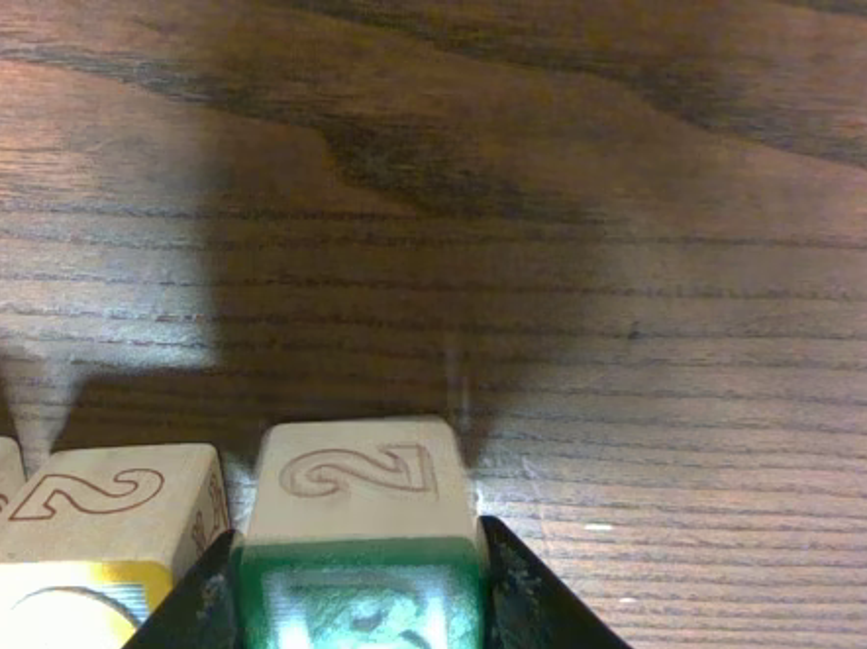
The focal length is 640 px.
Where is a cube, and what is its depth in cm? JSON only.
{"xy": [359, 565], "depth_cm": 7.5}
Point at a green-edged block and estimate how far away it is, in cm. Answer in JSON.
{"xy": [359, 608], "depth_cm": 7.6}
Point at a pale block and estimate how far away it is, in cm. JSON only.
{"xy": [114, 518], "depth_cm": 8.7}
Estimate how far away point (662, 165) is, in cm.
9.0
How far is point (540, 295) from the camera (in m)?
0.097
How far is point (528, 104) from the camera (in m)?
0.088
